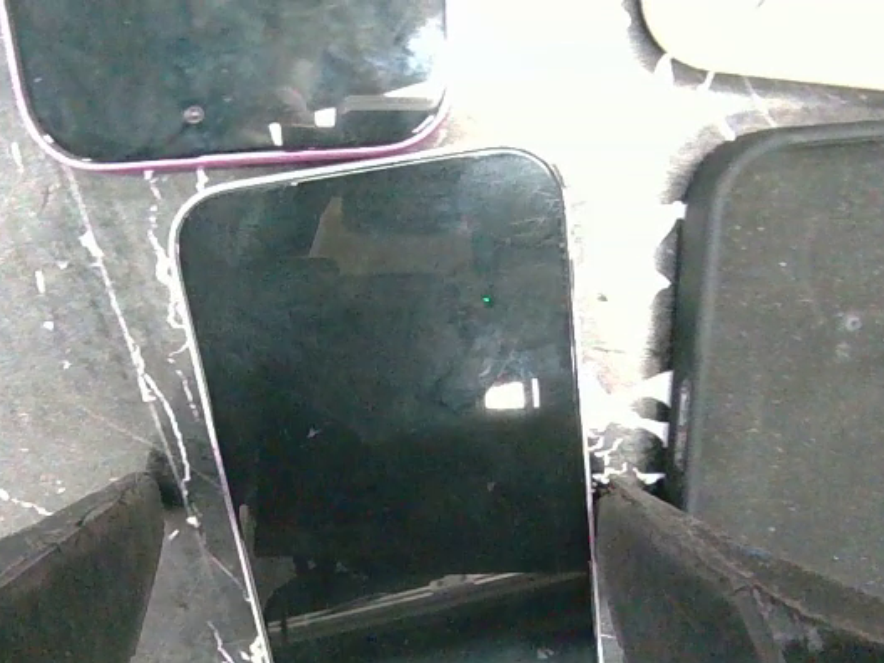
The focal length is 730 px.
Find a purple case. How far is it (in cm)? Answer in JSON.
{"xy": [226, 76], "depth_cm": 11.6}
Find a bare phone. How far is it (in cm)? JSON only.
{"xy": [395, 469], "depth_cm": 14.2}
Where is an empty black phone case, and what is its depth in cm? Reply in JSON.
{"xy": [879, 354], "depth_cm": 14.1}
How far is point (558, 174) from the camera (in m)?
0.126
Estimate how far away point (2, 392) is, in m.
0.142
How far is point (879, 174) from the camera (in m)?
0.129
